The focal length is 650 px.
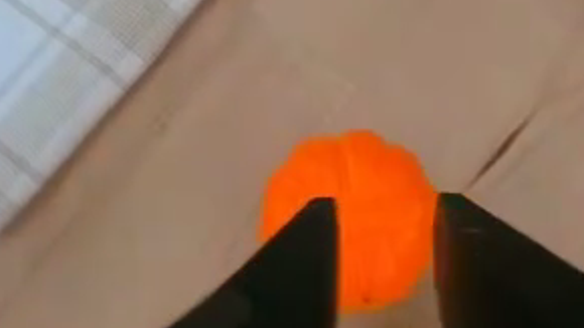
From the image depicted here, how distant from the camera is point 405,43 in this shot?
21.3 centimetres

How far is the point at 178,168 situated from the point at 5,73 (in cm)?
6.0

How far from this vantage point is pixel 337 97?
0.209m

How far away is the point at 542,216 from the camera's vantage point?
0.203 m

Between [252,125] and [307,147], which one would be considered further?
[252,125]

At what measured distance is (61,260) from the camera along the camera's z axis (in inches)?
7.81

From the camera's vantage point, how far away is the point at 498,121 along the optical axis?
208mm

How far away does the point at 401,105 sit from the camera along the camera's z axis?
0.209m

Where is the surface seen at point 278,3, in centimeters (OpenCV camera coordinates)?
(-0.4, -5.4, 21.4)

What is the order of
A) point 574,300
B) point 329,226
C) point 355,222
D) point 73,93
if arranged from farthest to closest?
point 73,93 → point 355,222 → point 329,226 → point 574,300

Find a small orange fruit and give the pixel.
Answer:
(351, 212)

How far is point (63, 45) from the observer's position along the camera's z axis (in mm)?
203

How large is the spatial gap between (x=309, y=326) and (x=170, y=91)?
0.153 metres

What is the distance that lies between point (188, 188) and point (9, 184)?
5.1 centimetres

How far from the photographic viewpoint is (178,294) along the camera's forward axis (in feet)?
0.647

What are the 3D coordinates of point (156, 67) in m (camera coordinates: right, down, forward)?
(-0.044, -0.031, 0.210)

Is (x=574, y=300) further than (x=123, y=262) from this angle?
No

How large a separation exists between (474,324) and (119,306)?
0.148m
